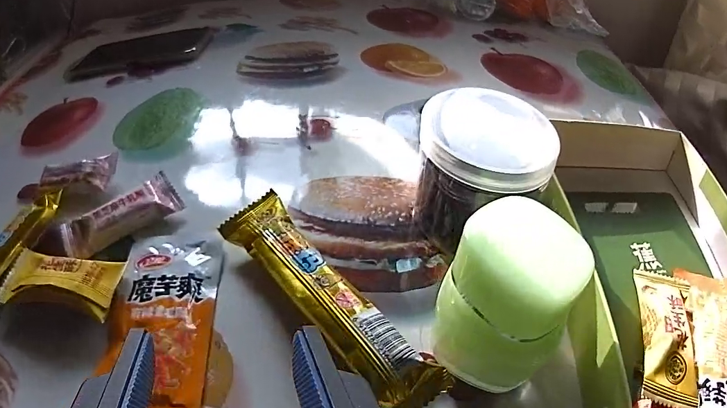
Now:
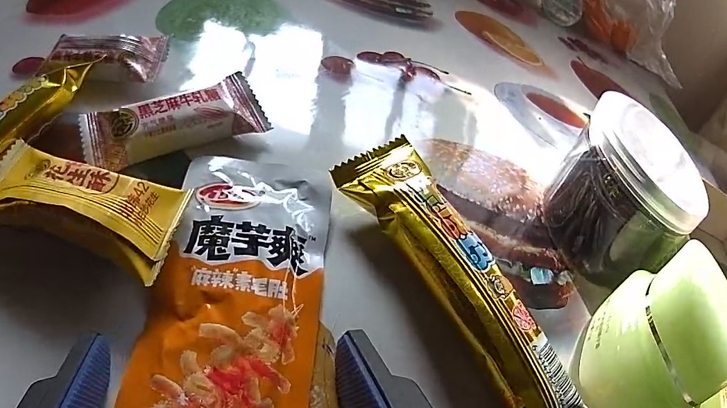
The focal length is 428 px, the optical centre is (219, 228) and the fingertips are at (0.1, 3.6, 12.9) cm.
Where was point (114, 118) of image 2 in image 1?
[80, 223]
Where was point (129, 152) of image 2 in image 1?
[91, 243]
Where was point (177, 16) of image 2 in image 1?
[128, 129]
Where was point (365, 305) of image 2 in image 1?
[245, 313]
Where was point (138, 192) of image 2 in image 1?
[93, 269]
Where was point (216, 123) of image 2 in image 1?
[145, 213]
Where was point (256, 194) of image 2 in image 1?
[171, 256]
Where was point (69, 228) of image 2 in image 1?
[55, 297]
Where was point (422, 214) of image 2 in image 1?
[269, 244]
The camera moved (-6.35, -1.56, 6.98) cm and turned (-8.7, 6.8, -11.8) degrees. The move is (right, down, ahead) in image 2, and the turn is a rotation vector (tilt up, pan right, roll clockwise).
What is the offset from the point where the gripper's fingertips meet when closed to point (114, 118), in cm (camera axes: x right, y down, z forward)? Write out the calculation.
In image 1: (80, 223)
Lens distortion: small
Without the rotation = (80, 223) rotated by (8.7, -6.8, 11.8) degrees = (30, 120)
Shift in x = 30 - 114 = -84 px
Pixels from centre = 30 - 219 = -189 px
Depth = (focal length * move right - pixels from centre * move ahead) / shift = (428 * (-6.35) - (-189) * 6.98) / (-84) = (-2717.8 - (-1319.22)) / (-84) = -1398.58 / (-84) = 16.6 cm
Right of the camera: about -4.3 cm
Down from the camera: about -4.5 cm
From the fingertips = (right, down, depth) - fingertips = (-4.3, -4.5, 16.6) - (0.1, 3.6, 12.9) = (-4.4, -8.1, 3.7) cm
If I closed now, would that point be between the fingertips? no
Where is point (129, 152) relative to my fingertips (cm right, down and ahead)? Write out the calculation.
In image 1: (91, 243)
Lens distortion: small
Without the rotation = (91, 243) rotated by (8.7, -6.8, 11.8) degrees = (38, 144)
Shift in x = 38 - 129 = -91 px
Pixels from centre = 38 - 219 = -181 px
Depth = (focal length * move right - pixels from centre * move ahead) / shift = (428 * (-6.35) - (-181) * 6.98) / (-91) = (-2717.8 - (-1263.38)) / (-91) = -1454.42 / (-91) = 16.0 cm
Right of the camera = (x - centre x) * depth / focal length = (129 - 219) * 16.0 / 428 = -3.4 cm
Down from the camera = (y - centre y) * depth / focal length = (152 - 228) * 16.0 / 428 = -2.8 cm
From the fingertips = (right, down, depth) - fingertips = (-3.4, -2.8, 16.0) - (0.1, 3.6, 12.9) = (-3.5, -6.4, 3.1) cm
If I closed now, would that point be between the fingertips? no
